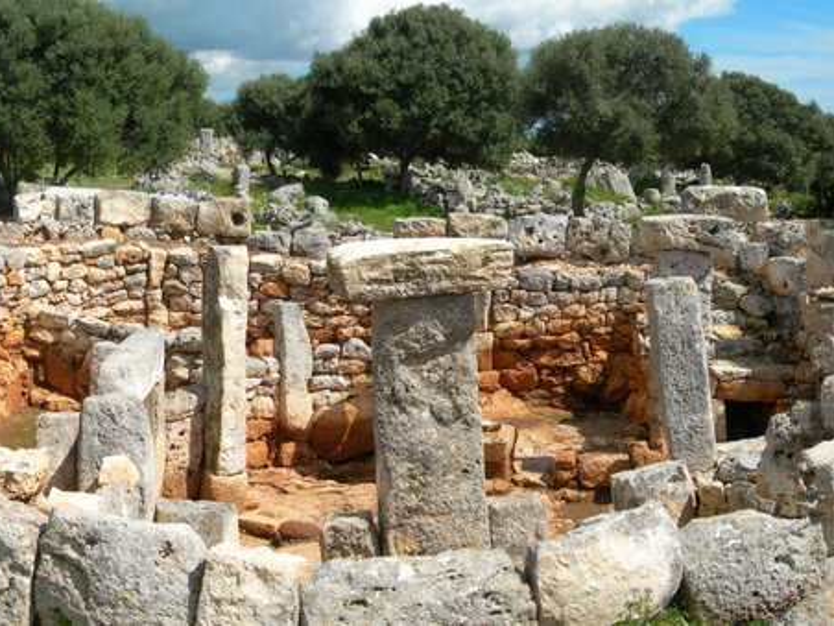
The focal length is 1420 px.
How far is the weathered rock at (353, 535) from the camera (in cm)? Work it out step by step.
Endpoints: (320, 537), (377, 538)
Physical size ≈ 35.1 cm
Size in pixels = sqrt((377 - 320)^2 + (538 - 537)^2) = 57 px
Depth = focal length * physical size / size in pixels = 1420 * 35.1 / 57 = 874.4 cm
